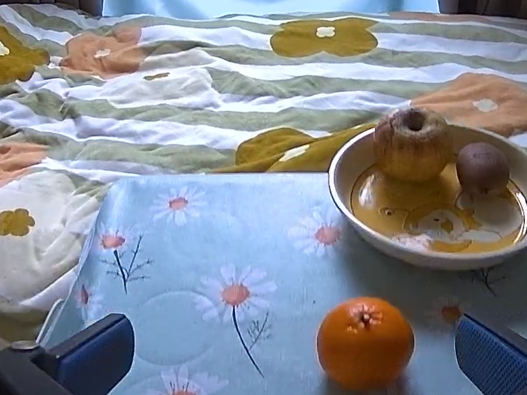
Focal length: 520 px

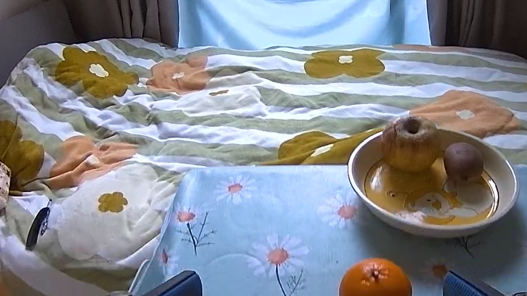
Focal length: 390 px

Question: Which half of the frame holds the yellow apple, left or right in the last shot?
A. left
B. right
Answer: B.

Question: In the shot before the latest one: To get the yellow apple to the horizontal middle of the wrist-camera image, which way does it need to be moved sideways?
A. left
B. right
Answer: A.

